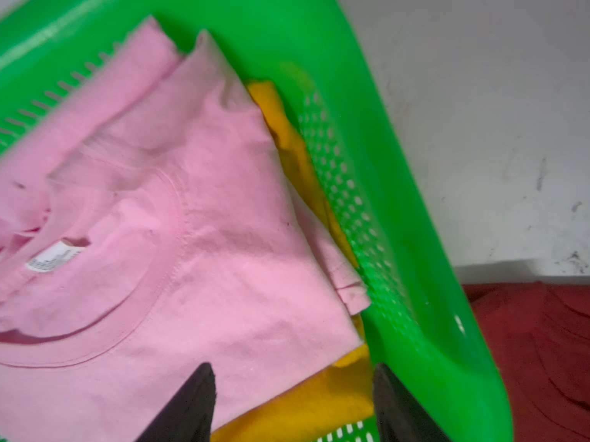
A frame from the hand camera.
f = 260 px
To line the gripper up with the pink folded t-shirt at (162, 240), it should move 8 cm left and 1 cm up.
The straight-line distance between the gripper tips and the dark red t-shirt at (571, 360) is 23 cm.
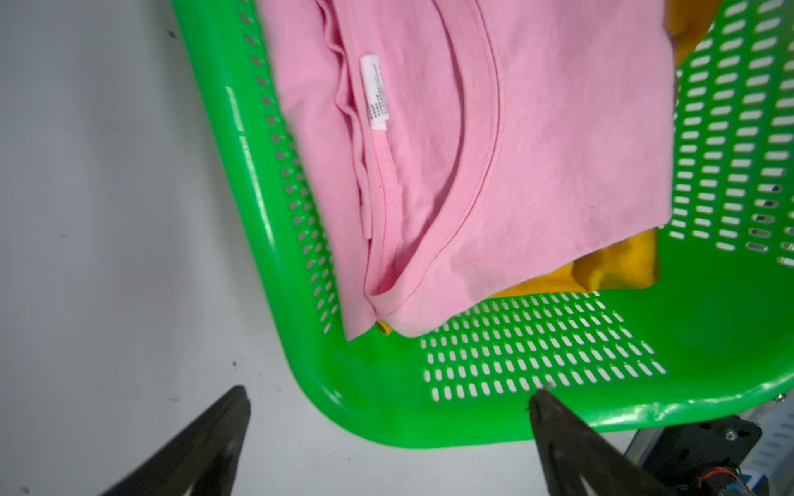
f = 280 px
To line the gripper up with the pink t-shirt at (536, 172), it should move 8 cm right and 5 cm up.
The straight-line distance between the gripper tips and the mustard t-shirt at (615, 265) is 18 cm.
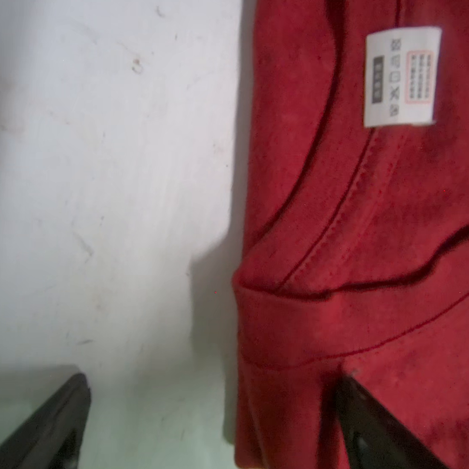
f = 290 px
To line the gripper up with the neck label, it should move 5 cm right and 9 cm up.
